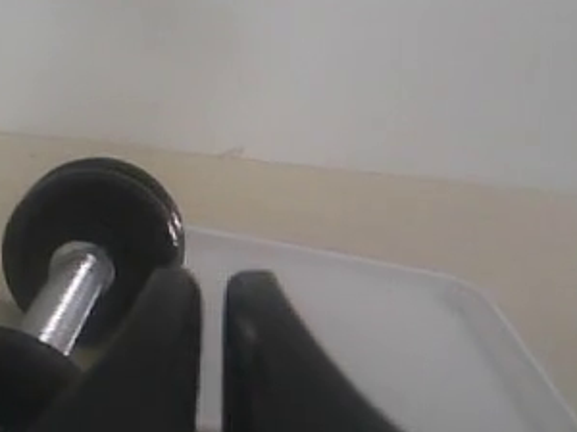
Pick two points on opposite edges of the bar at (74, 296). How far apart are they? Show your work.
Real size ≈ 2.6 cm
Opposite edges: (46, 280), (94, 308)
Apparent size = √((94 - 46)² + (308 - 280)²) = 56 px
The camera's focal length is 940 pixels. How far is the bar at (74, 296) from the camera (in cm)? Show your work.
Distance = focal length × real size / apparent size = 940 × 2.6 / 56 = 43.6 cm
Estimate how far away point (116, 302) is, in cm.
48.0
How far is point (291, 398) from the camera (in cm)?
8.7
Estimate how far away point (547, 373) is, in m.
0.602
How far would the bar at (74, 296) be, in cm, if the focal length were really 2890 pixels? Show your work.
Distance = focal length × real size / apparent size = 2890 × 2.6 / 56 = 134.2 cm
